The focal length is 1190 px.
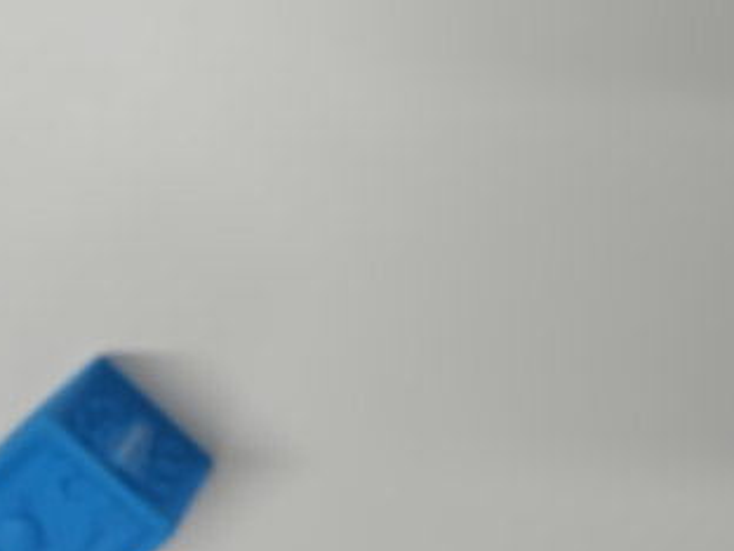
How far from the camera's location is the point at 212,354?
0.408m

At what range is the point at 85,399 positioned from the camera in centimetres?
38.9

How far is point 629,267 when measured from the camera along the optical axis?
0.382 metres

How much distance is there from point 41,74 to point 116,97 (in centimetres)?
2.3

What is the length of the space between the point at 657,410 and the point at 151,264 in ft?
0.573

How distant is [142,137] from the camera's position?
0.392 metres

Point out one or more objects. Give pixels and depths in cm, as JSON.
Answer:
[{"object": "blue cube", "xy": [69, 495], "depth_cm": 37.3}]

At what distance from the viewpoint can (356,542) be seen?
0.420 meters

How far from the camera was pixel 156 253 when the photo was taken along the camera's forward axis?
401 mm

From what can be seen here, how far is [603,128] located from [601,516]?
5.32 inches

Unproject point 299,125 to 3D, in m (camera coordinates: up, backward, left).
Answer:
(0.047, -0.384, 0.020)

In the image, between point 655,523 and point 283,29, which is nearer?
point 283,29

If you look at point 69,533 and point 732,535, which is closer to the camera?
point 69,533

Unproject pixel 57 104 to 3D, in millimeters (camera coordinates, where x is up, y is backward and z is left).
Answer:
(52, -393, 95)

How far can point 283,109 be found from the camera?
384mm

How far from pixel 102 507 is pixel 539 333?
14.8 centimetres

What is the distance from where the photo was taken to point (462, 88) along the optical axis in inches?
14.76
